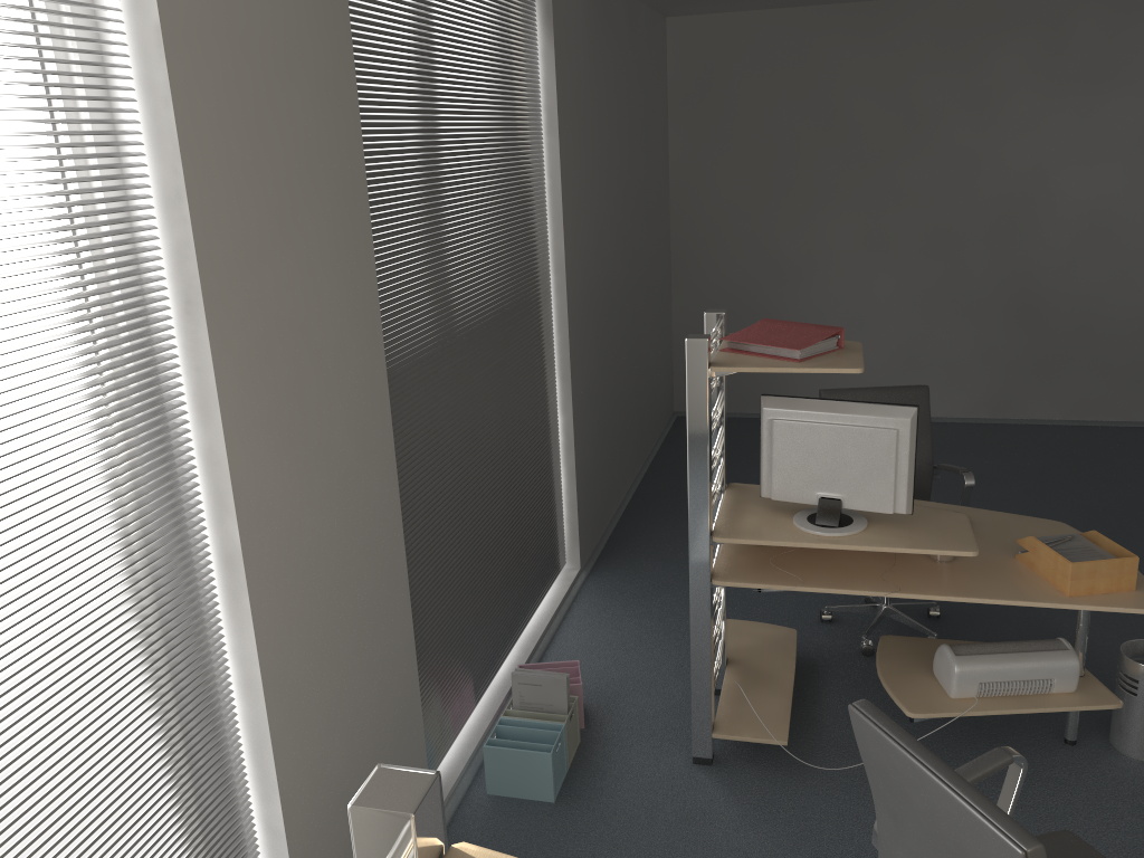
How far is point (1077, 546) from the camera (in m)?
3.251
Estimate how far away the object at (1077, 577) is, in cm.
326.6
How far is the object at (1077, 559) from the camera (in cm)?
325.0
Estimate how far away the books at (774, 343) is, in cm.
332.7
